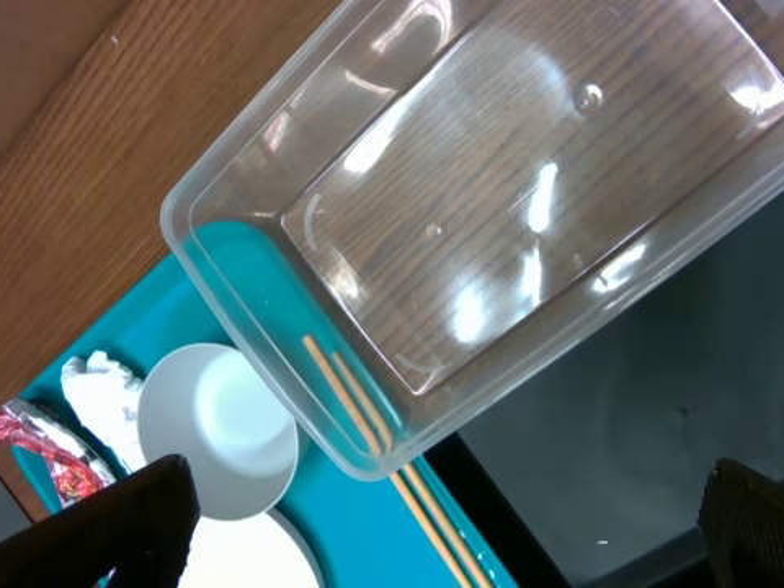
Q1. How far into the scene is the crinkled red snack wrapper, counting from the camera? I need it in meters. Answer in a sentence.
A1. The crinkled red snack wrapper is at a depth of 0.393 m.

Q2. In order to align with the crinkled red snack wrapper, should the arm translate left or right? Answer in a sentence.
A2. To reach the crinkled red snack wrapper, the hand has to go left.

